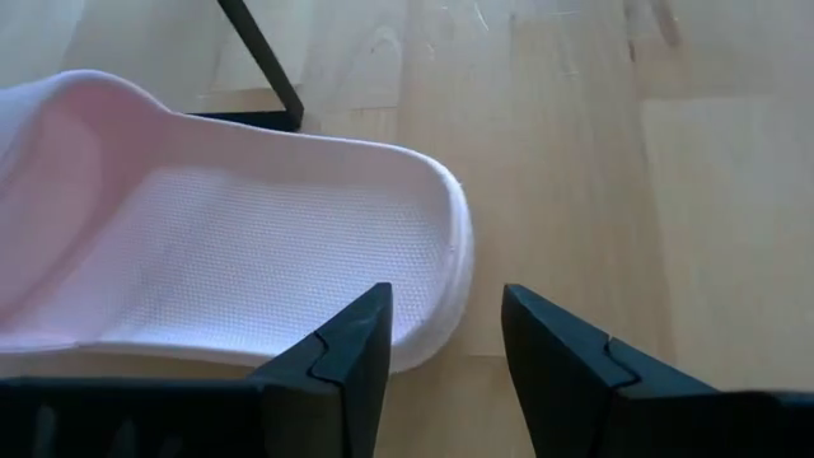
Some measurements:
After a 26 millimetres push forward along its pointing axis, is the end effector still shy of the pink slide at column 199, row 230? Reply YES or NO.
YES.

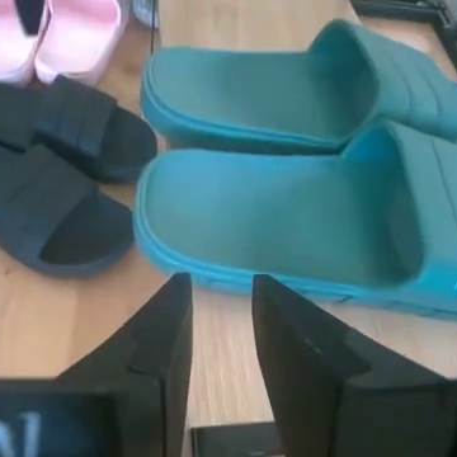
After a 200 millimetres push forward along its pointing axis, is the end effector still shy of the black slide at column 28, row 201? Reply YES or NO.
YES.

